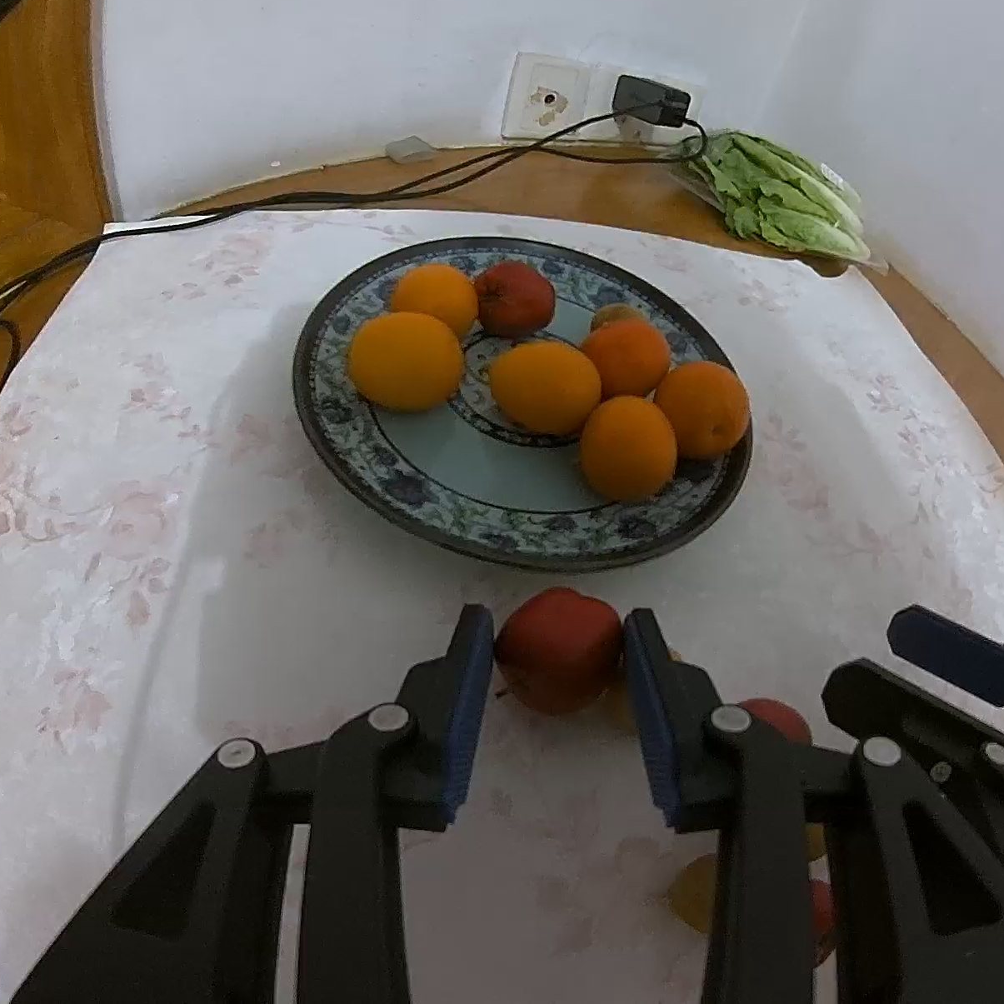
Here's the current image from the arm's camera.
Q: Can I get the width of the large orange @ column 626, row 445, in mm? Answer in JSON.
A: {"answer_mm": 31}
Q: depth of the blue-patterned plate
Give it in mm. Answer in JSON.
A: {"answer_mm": 161}
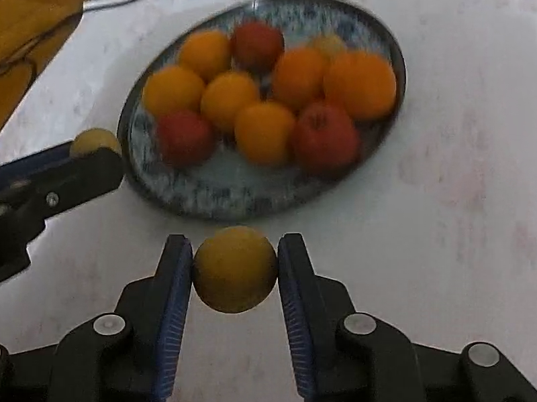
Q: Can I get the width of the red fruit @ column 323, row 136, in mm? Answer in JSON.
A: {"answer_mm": 31}
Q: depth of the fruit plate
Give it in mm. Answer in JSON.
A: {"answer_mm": 214}
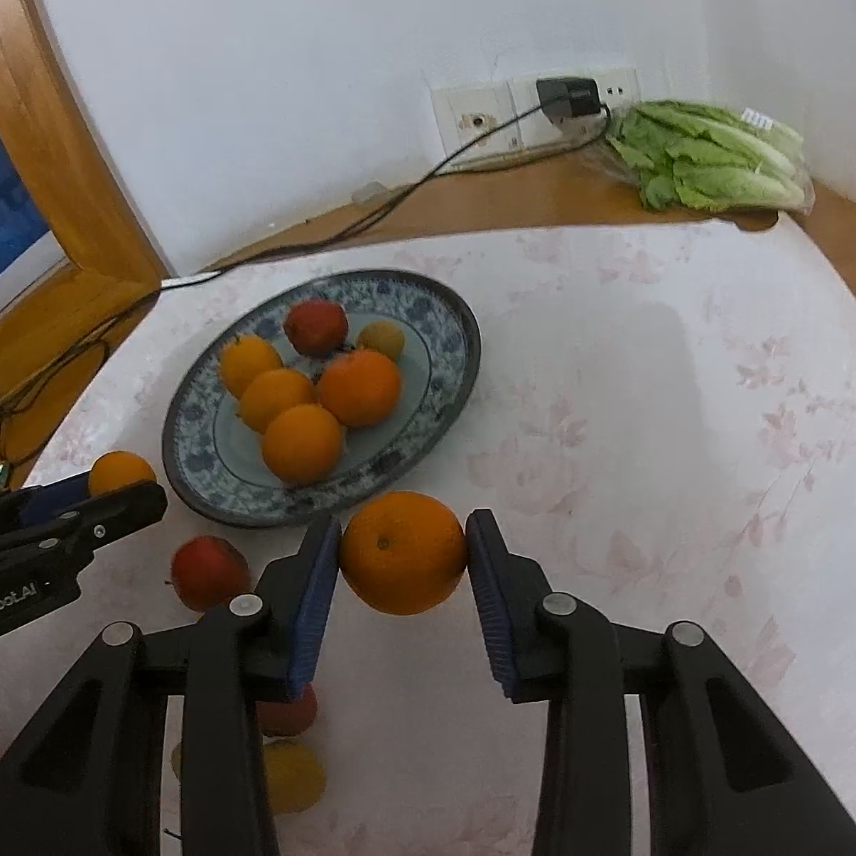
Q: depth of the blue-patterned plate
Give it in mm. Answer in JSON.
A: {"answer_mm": 205}
